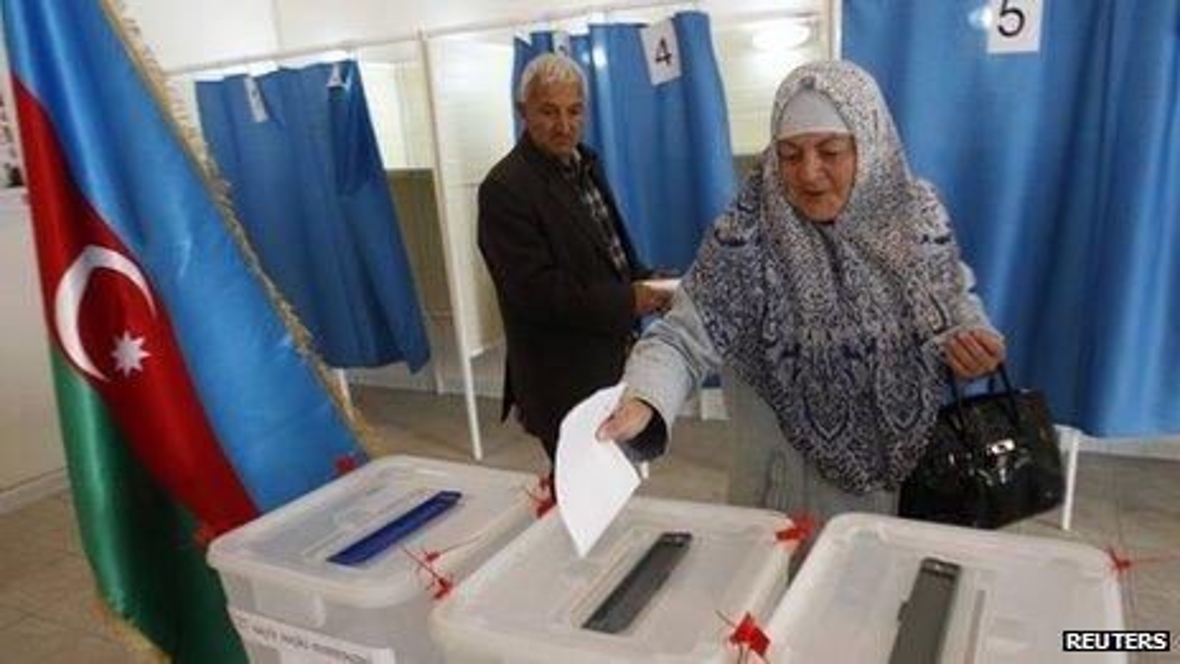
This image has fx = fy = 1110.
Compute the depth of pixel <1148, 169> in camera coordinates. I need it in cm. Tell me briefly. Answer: Pixel <1148, 169> appears at a camera distance of 303.8 cm.
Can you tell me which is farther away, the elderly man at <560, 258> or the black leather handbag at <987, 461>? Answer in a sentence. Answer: From the camera's viewpoint, the farther of the elderly man at <560, 258> and the black leather handbag at <987, 461> is the elderly man.
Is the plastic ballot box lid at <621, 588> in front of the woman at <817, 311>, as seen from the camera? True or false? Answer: True
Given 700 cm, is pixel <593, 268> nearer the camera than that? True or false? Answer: True
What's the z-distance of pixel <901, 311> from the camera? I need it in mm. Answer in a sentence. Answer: The estimated depth of pixel <901, 311> from the camera is 1869 mm.
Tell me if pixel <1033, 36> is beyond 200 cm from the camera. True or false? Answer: True
